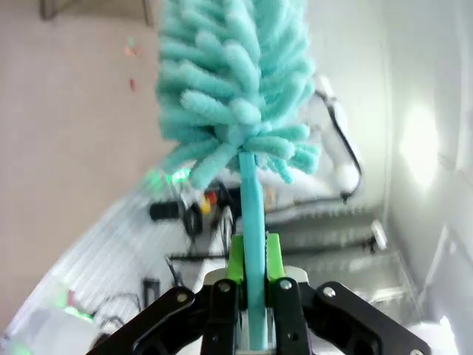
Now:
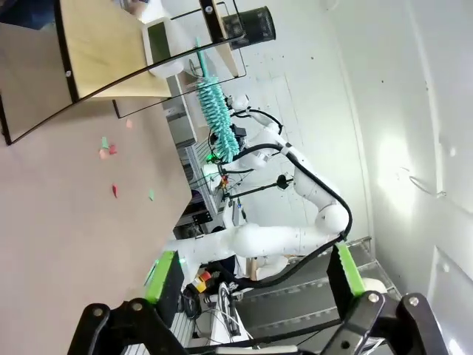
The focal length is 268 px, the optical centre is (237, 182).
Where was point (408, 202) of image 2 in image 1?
[426, 174]
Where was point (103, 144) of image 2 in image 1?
[129, 42]
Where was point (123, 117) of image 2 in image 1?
[151, 26]
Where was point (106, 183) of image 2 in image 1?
[126, 76]
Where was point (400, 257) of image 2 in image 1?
[409, 230]
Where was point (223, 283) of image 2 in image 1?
[229, 211]
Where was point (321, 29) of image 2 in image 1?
out of view
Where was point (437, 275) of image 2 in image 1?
[441, 255]
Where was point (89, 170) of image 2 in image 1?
[111, 59]
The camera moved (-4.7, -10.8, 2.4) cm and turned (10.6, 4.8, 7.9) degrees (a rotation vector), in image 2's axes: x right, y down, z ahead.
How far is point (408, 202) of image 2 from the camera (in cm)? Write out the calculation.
Same point in image 1: (426, 174)
Lens distortion: too large to triangulate
Estimated depth ≈ 251.7 cm
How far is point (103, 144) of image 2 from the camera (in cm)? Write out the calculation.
Same point in image 1: (129, 42)
Lens distortion: too large to triangulate
Estimated depth ≈ 56.5 cm
